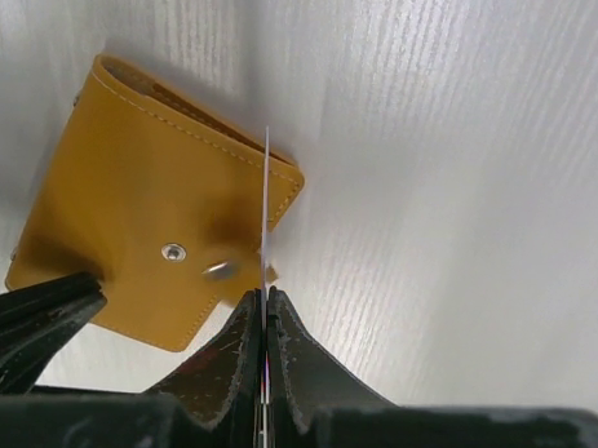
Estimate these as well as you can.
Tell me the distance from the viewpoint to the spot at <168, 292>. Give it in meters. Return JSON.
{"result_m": 0.190}
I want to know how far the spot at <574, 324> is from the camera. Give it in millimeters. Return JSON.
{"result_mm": 227}
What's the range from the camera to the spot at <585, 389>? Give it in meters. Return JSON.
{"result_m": 0.254}
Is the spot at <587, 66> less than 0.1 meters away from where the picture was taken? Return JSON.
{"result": false}
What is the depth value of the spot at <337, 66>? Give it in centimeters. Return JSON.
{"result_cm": 16.0}
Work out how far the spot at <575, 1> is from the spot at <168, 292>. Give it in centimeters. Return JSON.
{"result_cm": 16.4}
